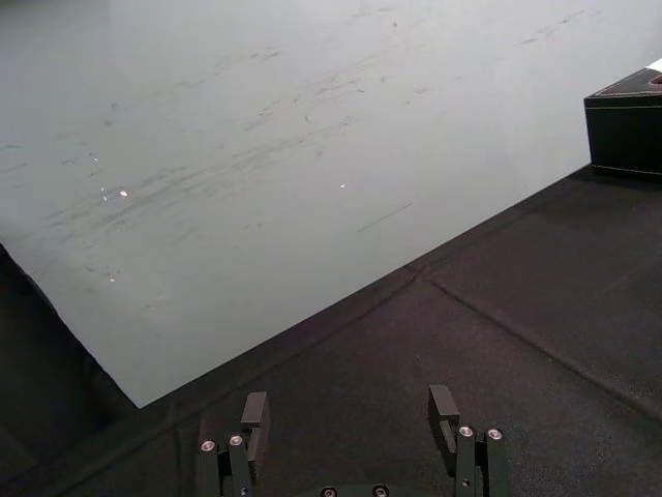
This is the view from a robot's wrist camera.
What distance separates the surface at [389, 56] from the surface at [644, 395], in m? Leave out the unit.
0.61
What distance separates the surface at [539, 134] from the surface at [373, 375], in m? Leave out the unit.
0.67
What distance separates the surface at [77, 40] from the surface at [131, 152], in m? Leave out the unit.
0.16
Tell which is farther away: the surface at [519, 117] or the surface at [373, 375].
surface at [519, 117]
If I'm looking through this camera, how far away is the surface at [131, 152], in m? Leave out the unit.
0.62
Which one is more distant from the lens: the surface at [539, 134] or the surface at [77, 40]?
surface at [539, 134]
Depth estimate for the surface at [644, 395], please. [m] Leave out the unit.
0.26
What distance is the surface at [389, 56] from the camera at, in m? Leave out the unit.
0.69
